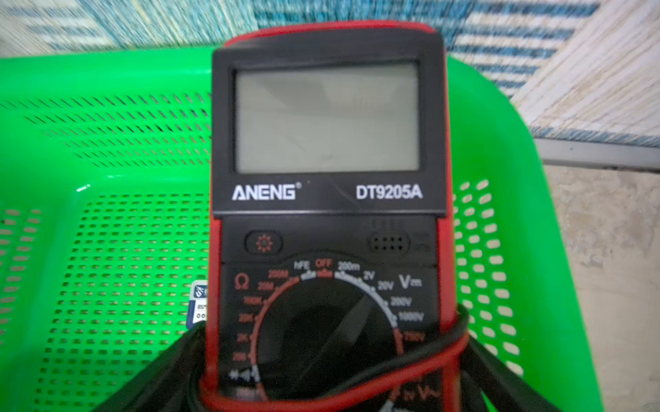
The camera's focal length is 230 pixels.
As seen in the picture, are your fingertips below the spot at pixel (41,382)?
no

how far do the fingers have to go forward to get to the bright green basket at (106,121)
10.8 cm

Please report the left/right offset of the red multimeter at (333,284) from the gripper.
right: 0.2 cm

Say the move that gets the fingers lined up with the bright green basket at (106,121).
left: 15.7 cm, up: 6.4 cm

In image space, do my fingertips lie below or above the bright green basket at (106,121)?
below

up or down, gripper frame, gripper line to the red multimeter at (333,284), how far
up: 3.1 cm

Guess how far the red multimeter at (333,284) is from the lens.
7.8 cm

